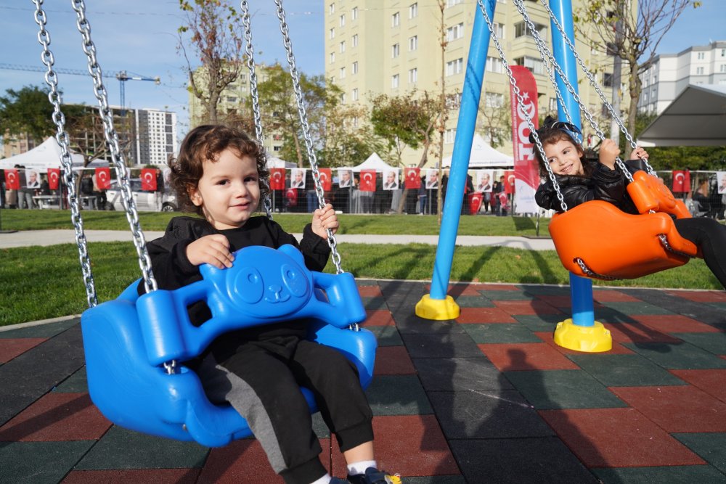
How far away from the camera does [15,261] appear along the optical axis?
657 centimetres

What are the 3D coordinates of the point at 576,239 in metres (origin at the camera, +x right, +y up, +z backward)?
(0.98, 0.01, -2.46)

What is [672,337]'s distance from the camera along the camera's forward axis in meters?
4.02

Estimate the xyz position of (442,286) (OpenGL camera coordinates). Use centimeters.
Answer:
(65, -36, -435)

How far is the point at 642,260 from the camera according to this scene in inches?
93.2

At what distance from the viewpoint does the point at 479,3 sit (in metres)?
3.40

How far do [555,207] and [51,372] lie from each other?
10.1 feet

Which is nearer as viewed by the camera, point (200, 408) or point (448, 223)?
point (200, 408)

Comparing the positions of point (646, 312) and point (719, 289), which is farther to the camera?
point (719, 289)

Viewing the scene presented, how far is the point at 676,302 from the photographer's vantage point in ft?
16.9

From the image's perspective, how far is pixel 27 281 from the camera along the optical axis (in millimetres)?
5492

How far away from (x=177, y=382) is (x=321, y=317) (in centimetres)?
52

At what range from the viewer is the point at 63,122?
1629 mm

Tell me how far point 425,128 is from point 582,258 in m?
25.5

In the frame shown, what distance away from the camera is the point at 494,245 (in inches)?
348

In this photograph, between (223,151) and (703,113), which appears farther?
(703,113)

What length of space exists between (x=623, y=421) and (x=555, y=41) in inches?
101

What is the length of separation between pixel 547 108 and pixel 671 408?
33.9 meters

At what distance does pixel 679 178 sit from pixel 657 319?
12.2m

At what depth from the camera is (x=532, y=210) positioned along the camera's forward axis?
9.11 metres

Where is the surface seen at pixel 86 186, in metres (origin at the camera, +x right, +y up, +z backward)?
(-9.92, 1.98, -19.08)

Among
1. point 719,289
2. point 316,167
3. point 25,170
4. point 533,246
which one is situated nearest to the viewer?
point 316,167

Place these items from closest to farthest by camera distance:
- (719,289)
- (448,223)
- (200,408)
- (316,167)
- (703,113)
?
(200,408), (316,167), (448,223), (719,289), (703,113)
